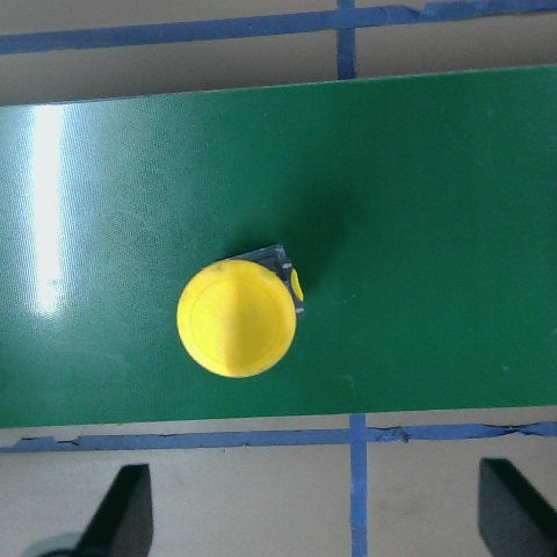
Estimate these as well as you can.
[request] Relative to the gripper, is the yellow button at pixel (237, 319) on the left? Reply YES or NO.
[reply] YES.
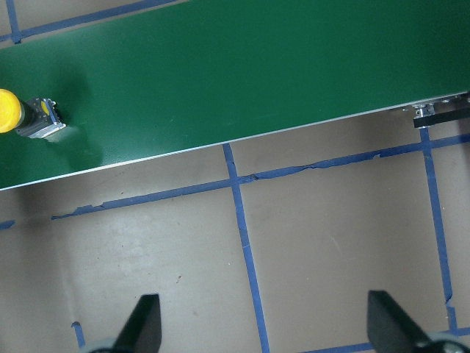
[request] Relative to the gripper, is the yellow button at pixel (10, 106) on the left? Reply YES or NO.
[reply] YES.
